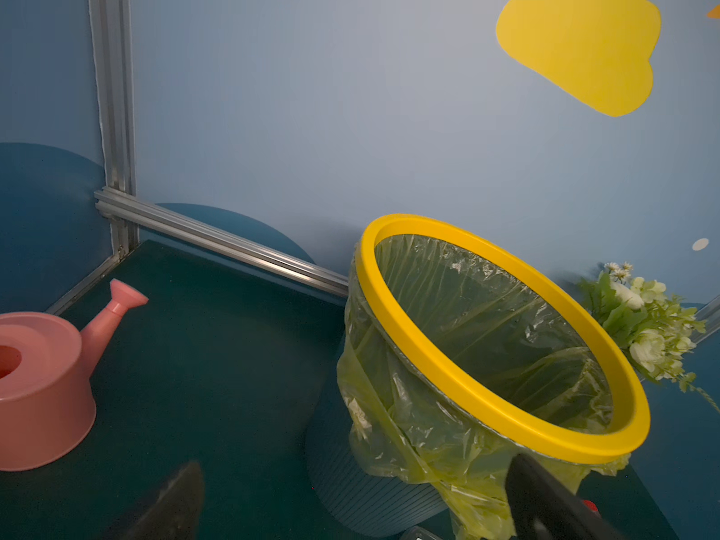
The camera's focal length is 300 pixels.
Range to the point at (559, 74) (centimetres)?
around 44.9 cm
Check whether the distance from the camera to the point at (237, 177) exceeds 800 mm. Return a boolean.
false
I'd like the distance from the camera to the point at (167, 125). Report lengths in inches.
around 19.1 in
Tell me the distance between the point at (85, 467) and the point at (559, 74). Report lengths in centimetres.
around 73.4 cm
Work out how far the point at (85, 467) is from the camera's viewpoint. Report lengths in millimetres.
around 294 mm
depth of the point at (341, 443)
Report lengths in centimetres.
around 29.8 cm
